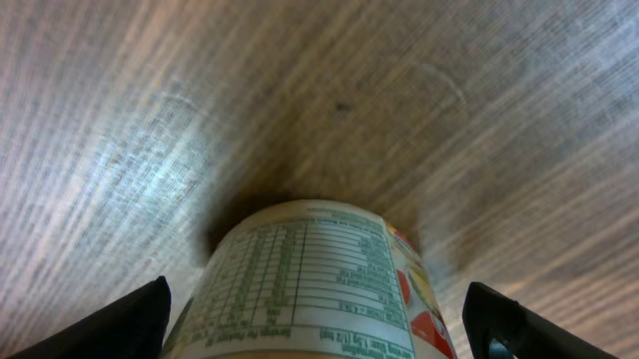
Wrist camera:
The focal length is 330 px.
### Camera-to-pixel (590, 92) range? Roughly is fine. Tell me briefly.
The camera is 8 centimeters from pixel (590, 92).

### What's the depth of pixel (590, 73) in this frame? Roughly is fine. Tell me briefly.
I'd say 7 centimeters.

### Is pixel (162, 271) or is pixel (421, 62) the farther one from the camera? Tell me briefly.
Pixel (162, 271) is the more distant one.

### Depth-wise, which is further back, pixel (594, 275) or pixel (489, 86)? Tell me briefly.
I think pixel (594, 275).

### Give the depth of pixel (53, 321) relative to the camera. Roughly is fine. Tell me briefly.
Somewhere near 13 centimeters.

